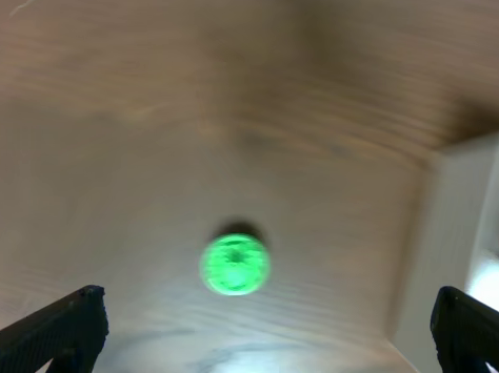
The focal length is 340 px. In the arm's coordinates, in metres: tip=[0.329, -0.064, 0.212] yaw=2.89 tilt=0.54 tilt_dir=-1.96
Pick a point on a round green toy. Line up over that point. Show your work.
Round green toy: at (235, 261)
Going straight down, the gripper lands at: (245, 241)
Gap right in the picture ≈ -0.009 m
Gap up in the picture ≈ -0.017 m
Picture right, in the arm's axes = (cos(yaw), sin(yaw)) = (cos(2.89), sin(2.89)) = (-0.969, 0.249)
Picture up, in the arm's axes = (-sin(yaw), cos(yaw)) = (-0.249, -0.969)
Move = gap right * picture right + gap up * picture up = -0.009 * (-0.969, 0.249) + (-0.017) * (-0.249, -0.969) = (0.013, 0.014) m
New position = tip + move = (0.329, -0.064) + (0.013, 0.014) = (0.342, -0.050) m
Distance to move = sqrt(0.013^2 + 0.014^2) = 0.019 m
Already lined up (within 0.02 m)? 0.019 < 0.02, so yes
